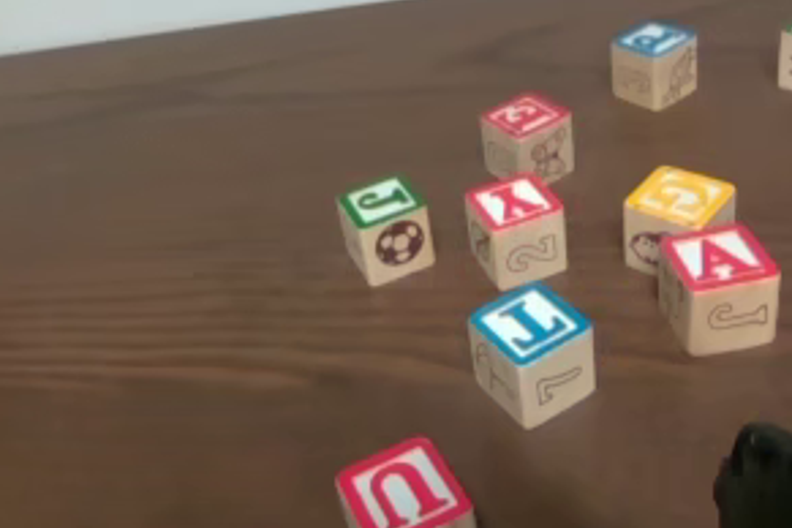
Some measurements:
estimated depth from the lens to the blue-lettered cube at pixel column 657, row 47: 42.1 centimetres.
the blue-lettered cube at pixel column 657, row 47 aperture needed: 3.8 centimetres.
